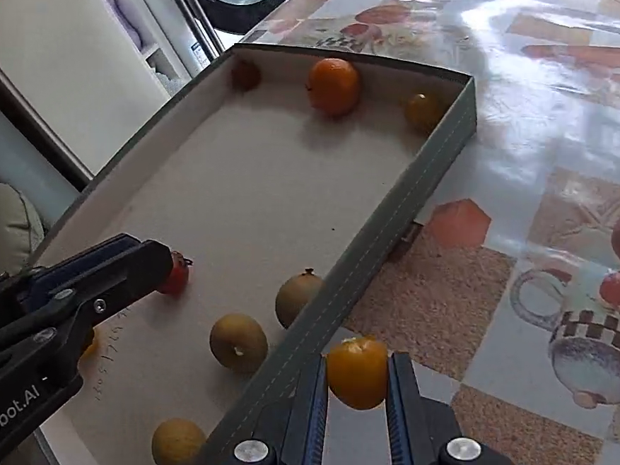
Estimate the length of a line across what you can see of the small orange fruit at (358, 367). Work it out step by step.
Real span ≈ 2.1 cm
Opposite edges: (358, 337), (358, 410)
Span in pixels = 410 - 337 = 73 px
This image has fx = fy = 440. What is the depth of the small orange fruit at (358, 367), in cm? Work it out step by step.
Depth = focal length × real span / span in pixels = 440 × 2.1 / 73 = 12.7 cm
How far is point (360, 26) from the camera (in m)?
0.339
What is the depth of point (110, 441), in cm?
18.9
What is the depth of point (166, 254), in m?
0.159
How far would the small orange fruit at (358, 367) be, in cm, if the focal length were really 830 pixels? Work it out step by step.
Depth = focal length × real span / span in pixels = 830 × 2.1 / 73 = 23.9 cm
